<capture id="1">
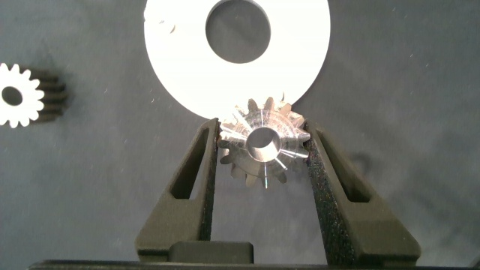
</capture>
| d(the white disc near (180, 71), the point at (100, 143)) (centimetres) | 8.9 |
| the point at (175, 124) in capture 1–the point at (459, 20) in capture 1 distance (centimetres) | 24.3 |
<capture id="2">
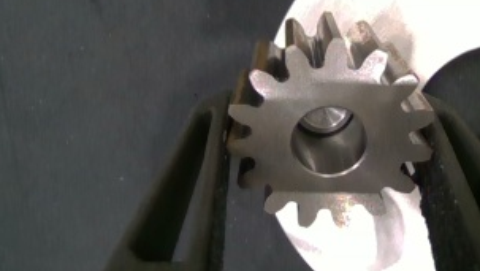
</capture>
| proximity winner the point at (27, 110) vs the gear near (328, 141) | gear near (328, 141) |
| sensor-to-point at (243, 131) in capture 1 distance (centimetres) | 10.5 |
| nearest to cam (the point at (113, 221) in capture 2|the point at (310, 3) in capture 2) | point at (310, 3) in capture 2 |
